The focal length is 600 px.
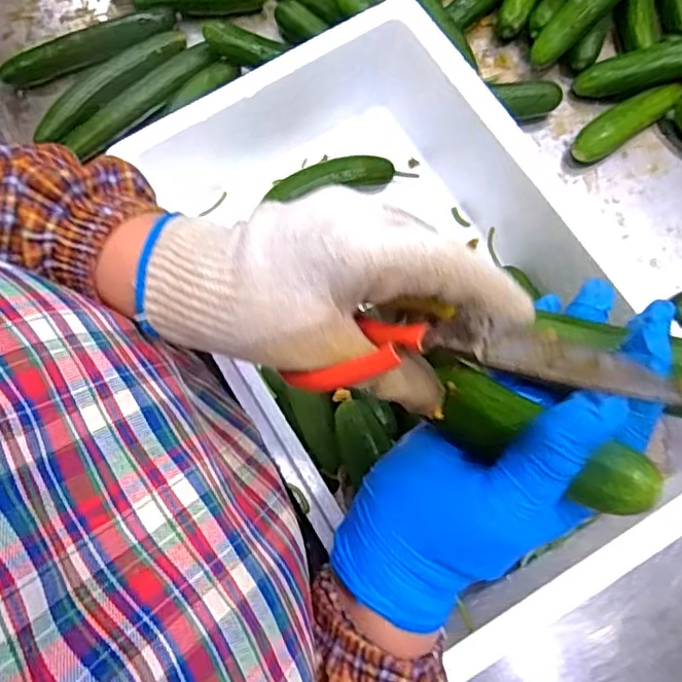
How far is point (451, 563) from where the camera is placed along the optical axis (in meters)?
0.255

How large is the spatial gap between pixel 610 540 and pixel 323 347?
0.242 m

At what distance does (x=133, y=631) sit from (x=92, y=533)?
0.036 m

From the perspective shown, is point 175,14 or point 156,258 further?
point 175,14

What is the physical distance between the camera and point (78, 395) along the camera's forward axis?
0.731ft

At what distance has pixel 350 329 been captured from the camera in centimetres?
25.3

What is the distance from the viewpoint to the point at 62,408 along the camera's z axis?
21.4 centimetres

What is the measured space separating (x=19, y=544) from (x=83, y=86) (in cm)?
48.7

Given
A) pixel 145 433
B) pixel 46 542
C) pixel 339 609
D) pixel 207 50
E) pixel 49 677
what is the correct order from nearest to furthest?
pixel 49 677, pixel 46 542, pixel 145 433, pixel 339 609, pixel 207 50

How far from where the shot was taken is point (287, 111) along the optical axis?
19.16 inches

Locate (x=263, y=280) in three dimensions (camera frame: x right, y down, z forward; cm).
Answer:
(-3.2, -2.4, 23.8)

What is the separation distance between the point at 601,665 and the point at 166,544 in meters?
0.395

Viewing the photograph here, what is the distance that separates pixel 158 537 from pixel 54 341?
8.5 centimetres

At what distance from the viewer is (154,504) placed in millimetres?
226

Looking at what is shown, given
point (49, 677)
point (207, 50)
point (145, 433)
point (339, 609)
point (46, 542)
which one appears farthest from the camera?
point (207, 50)

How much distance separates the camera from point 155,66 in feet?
1.817

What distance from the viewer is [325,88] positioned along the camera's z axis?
487 mm

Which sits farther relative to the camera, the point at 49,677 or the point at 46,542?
the point at 46,542

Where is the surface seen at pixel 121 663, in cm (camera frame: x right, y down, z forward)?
(-6.7, 9.8, 18.0)

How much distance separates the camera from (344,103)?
0.527 m

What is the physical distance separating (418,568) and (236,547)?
3.15 inches

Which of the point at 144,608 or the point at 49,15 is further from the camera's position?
the point at 49,15

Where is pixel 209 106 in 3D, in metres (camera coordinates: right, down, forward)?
(-0.099, -0.174, 0.435)
